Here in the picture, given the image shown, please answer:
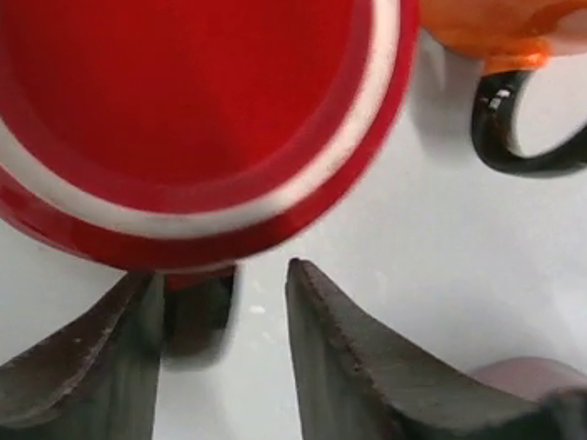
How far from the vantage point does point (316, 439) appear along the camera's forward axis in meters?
0.107

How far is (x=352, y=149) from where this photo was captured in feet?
0.418

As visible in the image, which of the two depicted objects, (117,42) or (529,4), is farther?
(529,4)

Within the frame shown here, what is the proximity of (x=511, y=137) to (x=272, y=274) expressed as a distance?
7.9 centimetres

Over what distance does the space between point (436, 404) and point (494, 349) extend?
6.26 inches

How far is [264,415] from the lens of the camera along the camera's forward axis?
0.657ft

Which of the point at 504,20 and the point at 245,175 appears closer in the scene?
the point at 245,175

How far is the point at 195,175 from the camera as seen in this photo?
0.401 feet

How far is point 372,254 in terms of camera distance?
20.2cm

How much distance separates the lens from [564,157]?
16.6 centimetres

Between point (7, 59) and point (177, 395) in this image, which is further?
point (177, 395)

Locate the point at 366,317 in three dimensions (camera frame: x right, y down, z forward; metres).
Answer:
(0.012, 0.016, 0.109)

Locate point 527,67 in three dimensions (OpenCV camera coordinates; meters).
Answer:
(0.064, -0.042, 0.185)

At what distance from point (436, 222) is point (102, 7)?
0.417 ft

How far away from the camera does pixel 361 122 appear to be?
0.415 ft

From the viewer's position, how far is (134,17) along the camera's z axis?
0.382 feet

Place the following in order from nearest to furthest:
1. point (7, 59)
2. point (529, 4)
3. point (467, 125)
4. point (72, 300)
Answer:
1. point (7, 59)
2. point (529, 4)
3. point (72, 300)
4. point (467, 125)

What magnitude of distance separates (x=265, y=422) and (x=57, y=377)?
12.9 centimetres

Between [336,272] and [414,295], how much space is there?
2.8cm

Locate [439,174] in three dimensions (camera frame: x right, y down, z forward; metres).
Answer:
(0.044, -0.014, 0.205)

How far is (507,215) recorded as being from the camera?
0.704 ft

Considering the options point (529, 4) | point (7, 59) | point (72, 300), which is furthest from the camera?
point (72, 300)

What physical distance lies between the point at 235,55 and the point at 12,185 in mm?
47
